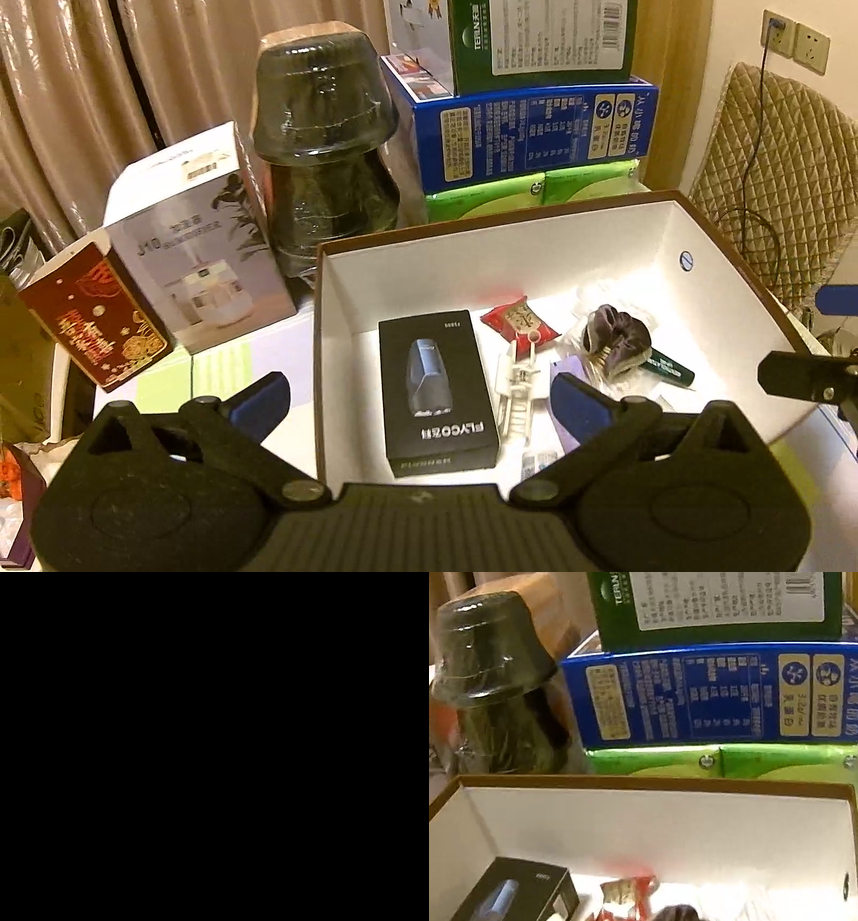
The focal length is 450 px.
The surface at [764, 705] is how far from the camera, in mm?
roughly 386 mm
Camera distance of the black FLYCO shaver box @ [505, 920], in mm?
roughly 335 mm
What distance is there between the surface at [606, 894] and the open white-lined box @ [853, 853], in mm?
roughly 208 mm
